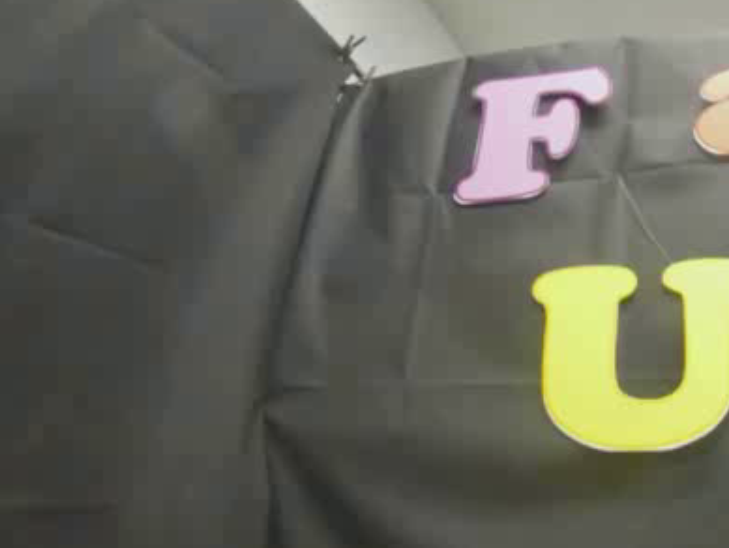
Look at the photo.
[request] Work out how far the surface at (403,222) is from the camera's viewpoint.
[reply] 47.8 in or so.
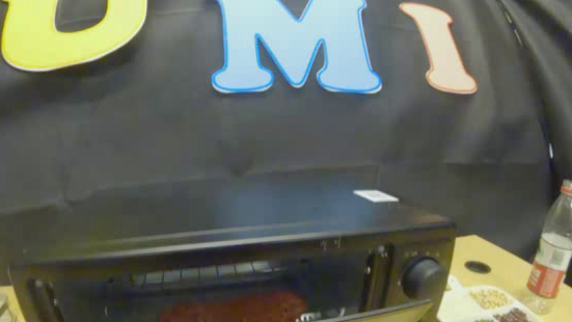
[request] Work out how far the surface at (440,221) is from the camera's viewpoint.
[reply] 10.1 in or so.
